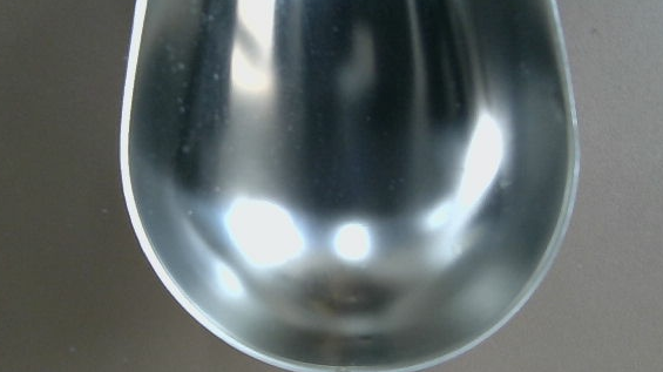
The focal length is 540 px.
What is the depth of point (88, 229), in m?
0.19
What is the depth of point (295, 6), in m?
0.10
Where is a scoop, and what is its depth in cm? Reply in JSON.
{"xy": [351, 150], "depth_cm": 10.0}
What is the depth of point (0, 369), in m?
0.20
